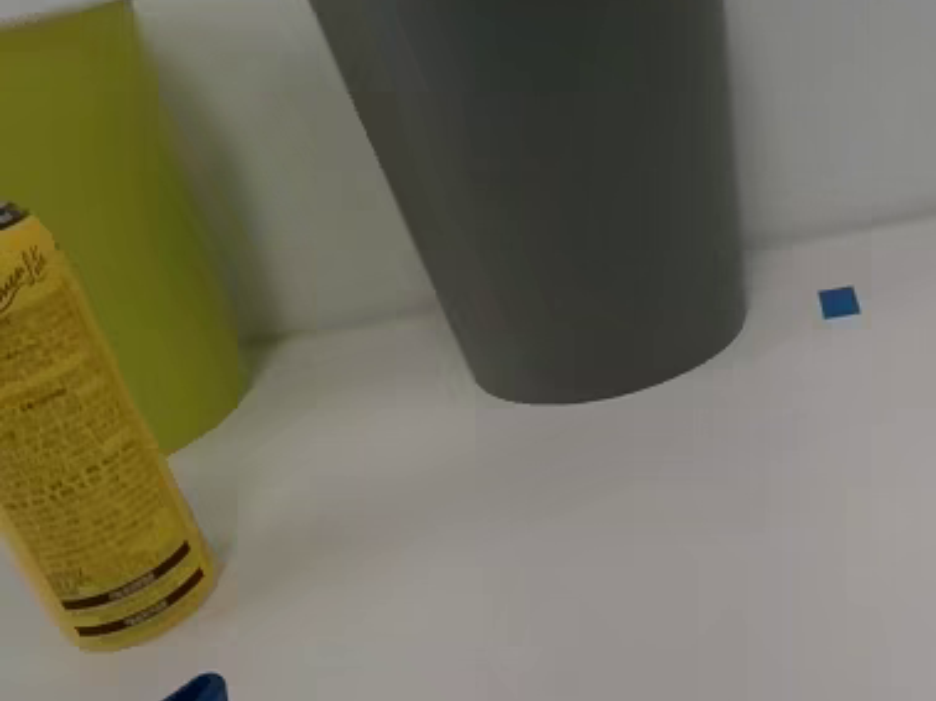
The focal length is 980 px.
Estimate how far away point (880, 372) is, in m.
0.45
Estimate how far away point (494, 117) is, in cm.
41.4
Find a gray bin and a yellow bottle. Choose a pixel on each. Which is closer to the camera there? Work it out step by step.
Gray bin: at (548, 139), depth ≈ 41.9 cm
Yellow bottle: at (85, 471), depth ≈ 34.8 cm
Depths: 34.8 < 41.9
Answer: yellow bottle
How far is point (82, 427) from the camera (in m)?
0.34
